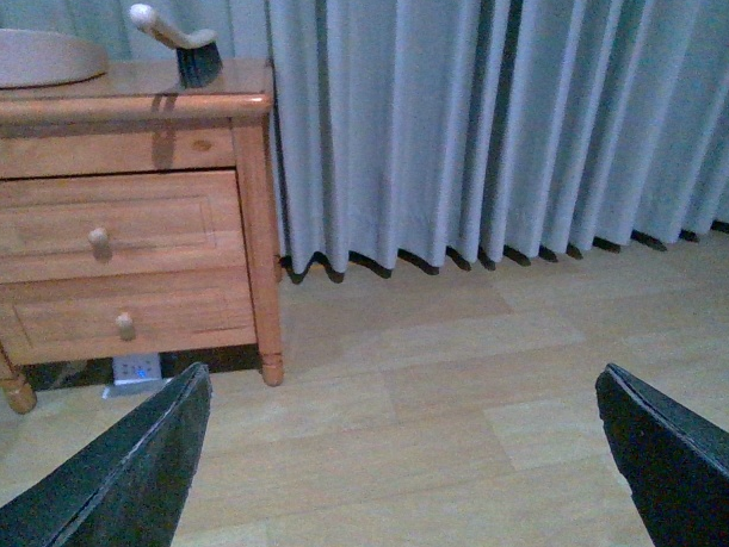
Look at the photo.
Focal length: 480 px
closest to lens, the nightstand seen at (x=124, y=222) or the point at (x=486, y=37): the nightstand seen at (x=124, y=222)
camera-to-point at (x=532, y=449) distance: 78.7 cm
camera range to the point at (x=350, y=310): 112.7 cm
